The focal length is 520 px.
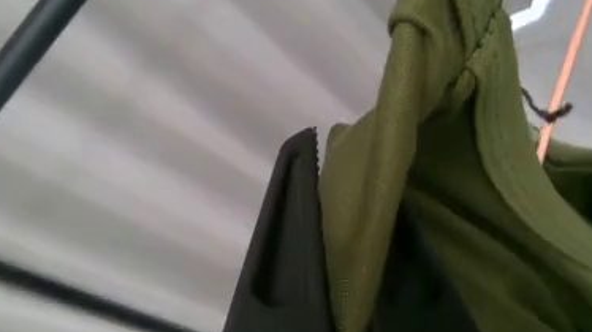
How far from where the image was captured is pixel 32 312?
117.0 cm

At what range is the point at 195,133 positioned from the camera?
116.0cm

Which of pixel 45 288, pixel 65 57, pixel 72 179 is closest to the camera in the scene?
pixel 45 288

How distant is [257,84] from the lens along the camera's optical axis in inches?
46.52

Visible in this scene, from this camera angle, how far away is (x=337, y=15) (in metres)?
1.185

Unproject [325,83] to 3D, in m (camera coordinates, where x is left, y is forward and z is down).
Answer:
(-0.073, 1.252, -0.204)

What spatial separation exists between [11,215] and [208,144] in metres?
0.440

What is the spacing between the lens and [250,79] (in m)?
1.169

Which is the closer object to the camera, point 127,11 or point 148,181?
point 127,11

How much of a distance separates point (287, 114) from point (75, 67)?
1.650ft

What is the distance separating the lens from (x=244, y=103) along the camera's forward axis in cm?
119.0

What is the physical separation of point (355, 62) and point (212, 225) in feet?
1.803

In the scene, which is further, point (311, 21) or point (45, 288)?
point (311, 21)

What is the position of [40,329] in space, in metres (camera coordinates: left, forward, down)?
(0.616, 1.212, 0.396)

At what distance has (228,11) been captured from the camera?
1.064 meters

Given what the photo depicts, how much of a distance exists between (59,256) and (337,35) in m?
0.816

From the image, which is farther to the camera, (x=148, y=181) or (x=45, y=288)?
(x=148, y=181)

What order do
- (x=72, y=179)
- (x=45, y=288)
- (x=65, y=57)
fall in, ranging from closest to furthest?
1. (x=45, y=288)
2. (x=65, y=57)
3. (x=72, y=179)

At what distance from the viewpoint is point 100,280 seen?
1.194 metres

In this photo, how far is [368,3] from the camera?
1.199m

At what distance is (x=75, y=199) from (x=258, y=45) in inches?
20.81

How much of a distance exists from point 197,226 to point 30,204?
1.297ft

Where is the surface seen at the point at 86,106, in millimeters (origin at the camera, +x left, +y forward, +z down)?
(422, 1015, -120)
